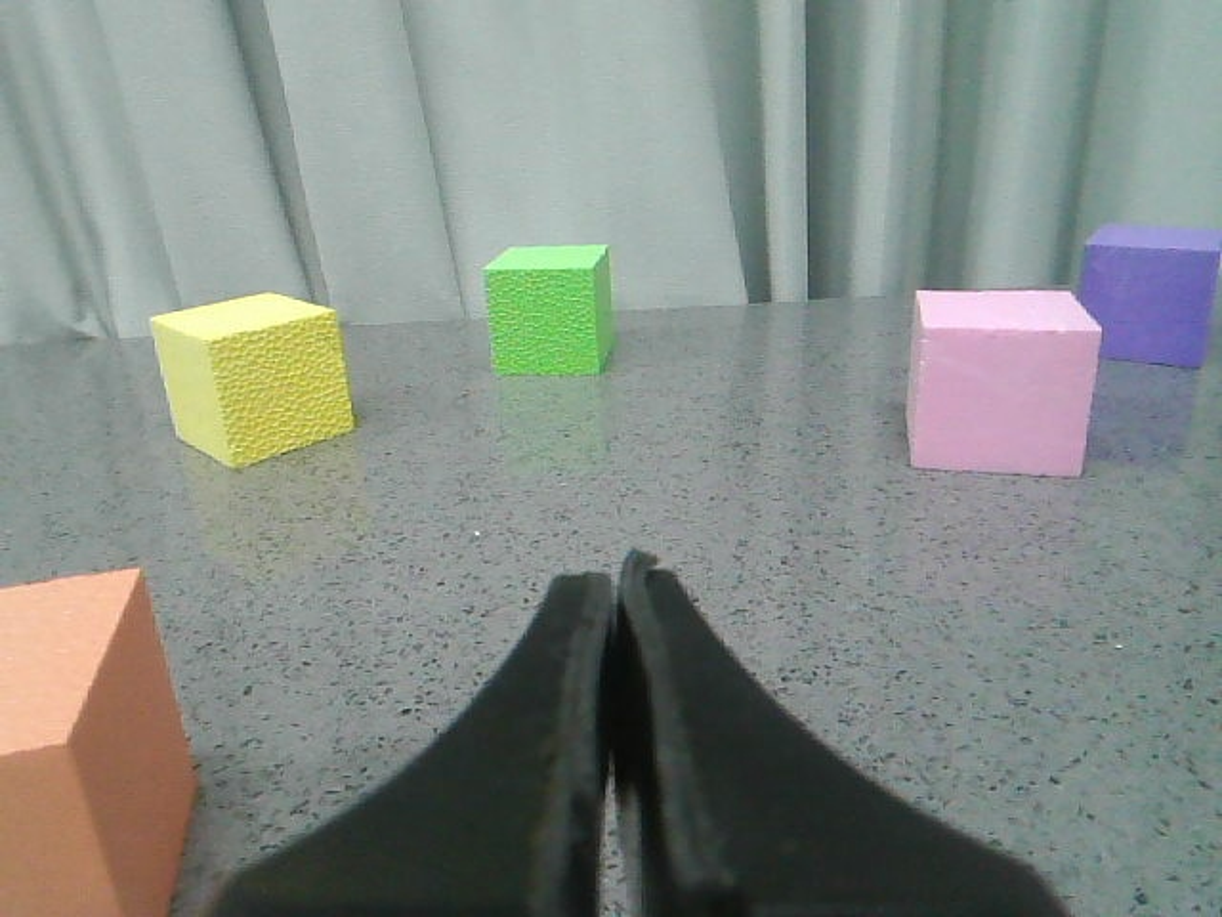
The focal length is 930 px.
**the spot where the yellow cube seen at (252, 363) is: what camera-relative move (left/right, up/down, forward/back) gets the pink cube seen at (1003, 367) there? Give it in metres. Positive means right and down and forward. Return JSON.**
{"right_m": -0.304, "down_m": -0.004, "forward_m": 0.051}

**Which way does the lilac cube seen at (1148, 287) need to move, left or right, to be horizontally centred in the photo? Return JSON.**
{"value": "left"}

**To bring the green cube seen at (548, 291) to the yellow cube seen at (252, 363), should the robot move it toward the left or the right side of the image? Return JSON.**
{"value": "left"}

